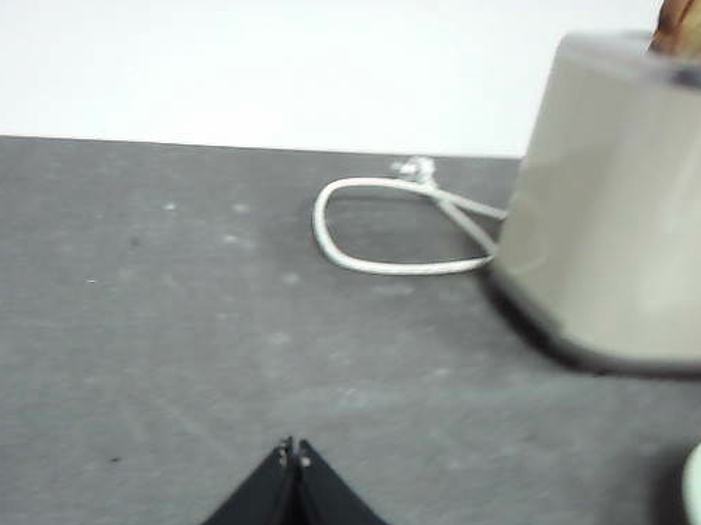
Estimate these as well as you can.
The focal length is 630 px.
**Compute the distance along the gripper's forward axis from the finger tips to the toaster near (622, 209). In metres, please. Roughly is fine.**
Approximately 0.24 m.

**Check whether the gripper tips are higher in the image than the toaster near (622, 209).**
No.

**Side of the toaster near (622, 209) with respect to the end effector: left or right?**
Easy: right.

